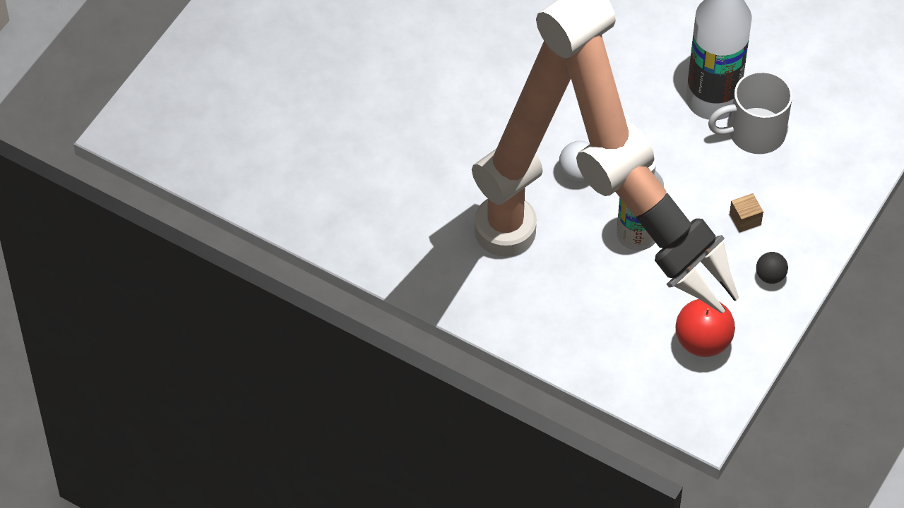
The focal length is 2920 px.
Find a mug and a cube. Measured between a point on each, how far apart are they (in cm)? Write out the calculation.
Mug: at (757, 113), depth ≈ 406.9 cm
Cube: at (746, 212), depth ≈ 394.3 cm
Difference across the image ≈ 14.3 cm
Depth difference = 406.9 - 394.3 = 12.6 cm
Straight-line distance = √(difference across the image² + depth difference²) = √(14.3² + 12.6²) = 19.1 cm
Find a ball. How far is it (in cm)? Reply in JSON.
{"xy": [772, 267], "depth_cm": 388.7}
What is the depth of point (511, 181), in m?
3.810
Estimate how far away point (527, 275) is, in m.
3.926
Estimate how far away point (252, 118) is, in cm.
406.7
